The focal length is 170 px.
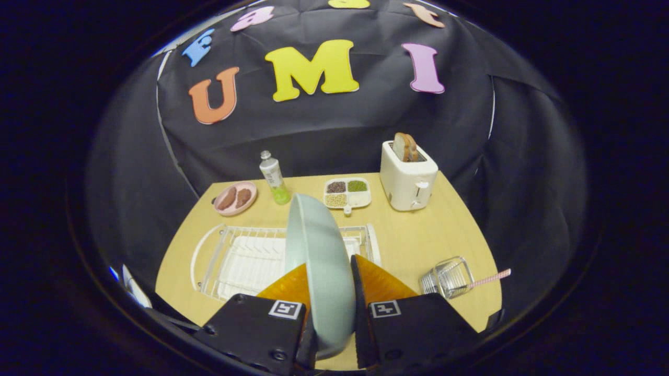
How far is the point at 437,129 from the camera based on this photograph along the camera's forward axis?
0.585 meters

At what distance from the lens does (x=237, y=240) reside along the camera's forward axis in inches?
17.36

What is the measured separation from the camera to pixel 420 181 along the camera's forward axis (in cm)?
42.3

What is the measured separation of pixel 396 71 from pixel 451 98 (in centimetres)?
26.8

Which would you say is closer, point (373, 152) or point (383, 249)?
point (383, 249)

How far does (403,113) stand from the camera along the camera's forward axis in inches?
21.74

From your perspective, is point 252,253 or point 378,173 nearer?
point 252,253

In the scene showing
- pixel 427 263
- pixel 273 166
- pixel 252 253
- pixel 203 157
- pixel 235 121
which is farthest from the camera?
pixel 203 157

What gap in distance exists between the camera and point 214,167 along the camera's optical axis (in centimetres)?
72.8

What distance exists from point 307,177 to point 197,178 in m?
0.745

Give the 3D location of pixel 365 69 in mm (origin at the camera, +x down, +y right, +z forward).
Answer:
(-503, 94, 437)

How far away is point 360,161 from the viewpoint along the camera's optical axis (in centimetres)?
72.3

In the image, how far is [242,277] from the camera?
0.342 m

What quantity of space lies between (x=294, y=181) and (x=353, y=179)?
25.6 centimetres

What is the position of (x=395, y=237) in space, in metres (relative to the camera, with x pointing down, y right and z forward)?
(0.149, 0.160, 0.442)

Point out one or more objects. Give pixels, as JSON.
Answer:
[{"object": "white wire dish rack", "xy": [245, 258]}]

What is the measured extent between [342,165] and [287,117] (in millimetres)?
338

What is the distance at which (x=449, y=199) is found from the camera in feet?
1.772
